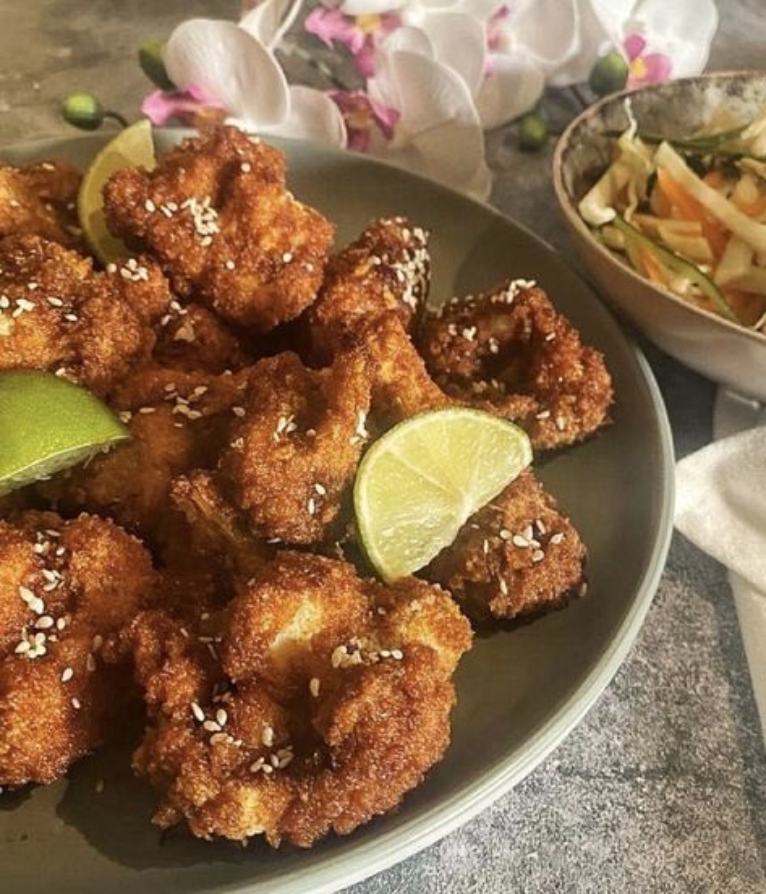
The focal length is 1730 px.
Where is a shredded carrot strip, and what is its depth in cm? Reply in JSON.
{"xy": [692, 212], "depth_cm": 53.1}
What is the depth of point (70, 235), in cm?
49.1
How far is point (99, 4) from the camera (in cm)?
70.1
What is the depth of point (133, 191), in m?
0.469
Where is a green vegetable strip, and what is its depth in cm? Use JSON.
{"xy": [679, 266], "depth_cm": 50.7}
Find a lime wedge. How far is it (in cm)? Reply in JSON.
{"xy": [431, 483], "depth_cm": 41.8}
